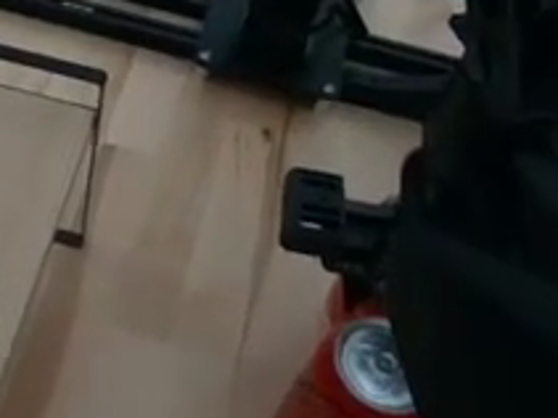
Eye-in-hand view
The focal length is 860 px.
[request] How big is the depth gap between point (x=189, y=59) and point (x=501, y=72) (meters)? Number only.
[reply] 0.359
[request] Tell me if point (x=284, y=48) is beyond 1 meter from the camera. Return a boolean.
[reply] false
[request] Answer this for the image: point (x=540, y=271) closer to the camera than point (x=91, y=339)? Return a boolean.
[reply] true
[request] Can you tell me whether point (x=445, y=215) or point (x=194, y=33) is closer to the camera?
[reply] point (x=445, y=215)
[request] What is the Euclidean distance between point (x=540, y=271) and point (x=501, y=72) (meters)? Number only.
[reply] 0.086
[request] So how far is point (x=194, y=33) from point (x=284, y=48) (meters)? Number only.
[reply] 0.086
